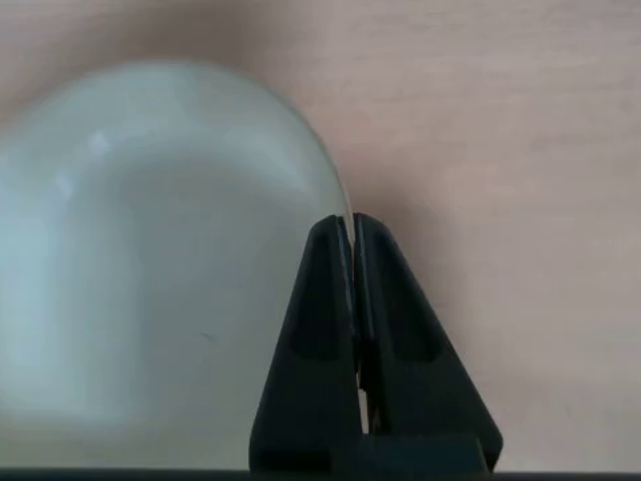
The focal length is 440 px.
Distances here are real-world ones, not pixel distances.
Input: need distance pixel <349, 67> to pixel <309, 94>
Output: 1.8 cm
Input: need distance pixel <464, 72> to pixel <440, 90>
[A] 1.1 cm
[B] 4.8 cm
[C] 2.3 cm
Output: [A] 1.1 cm
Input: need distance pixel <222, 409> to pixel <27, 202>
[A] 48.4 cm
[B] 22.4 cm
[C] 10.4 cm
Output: [C] 10.4 cm
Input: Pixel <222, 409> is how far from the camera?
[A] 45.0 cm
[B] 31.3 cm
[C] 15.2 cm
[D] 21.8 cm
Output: [C] 15.2 cm
